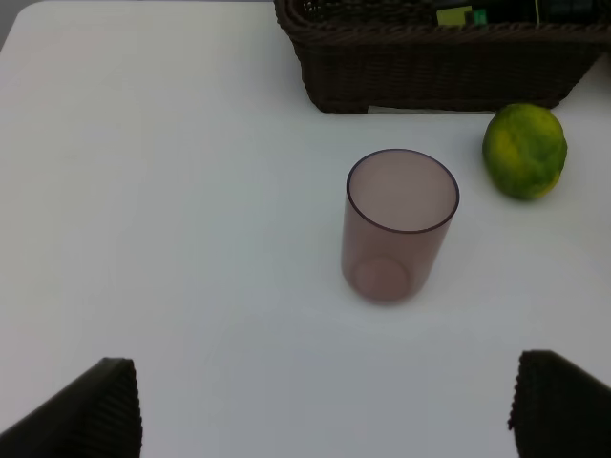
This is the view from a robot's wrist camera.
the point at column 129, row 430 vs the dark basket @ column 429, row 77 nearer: point at column 129, row 430
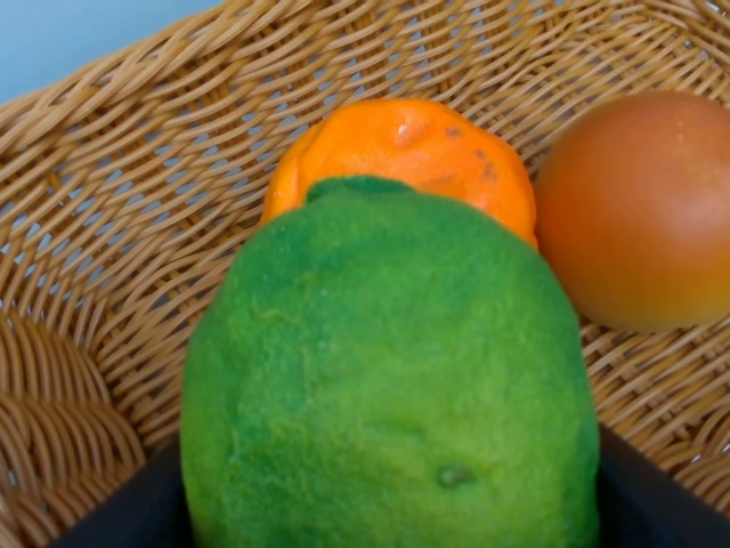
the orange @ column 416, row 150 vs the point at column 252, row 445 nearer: point at column 252, row 445
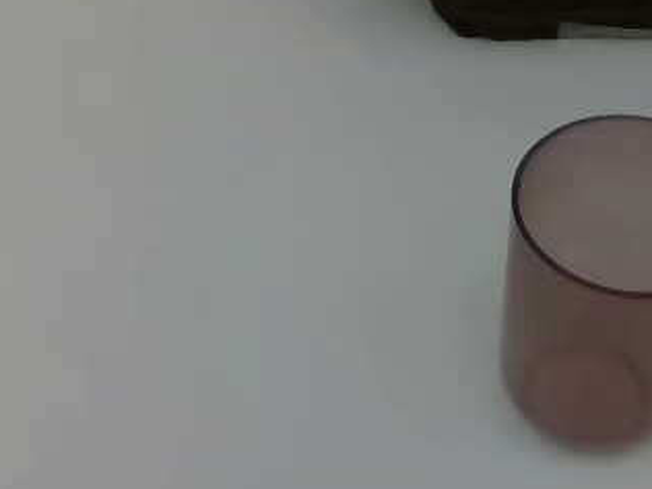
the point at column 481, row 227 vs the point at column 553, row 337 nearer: point at column 553, row 337
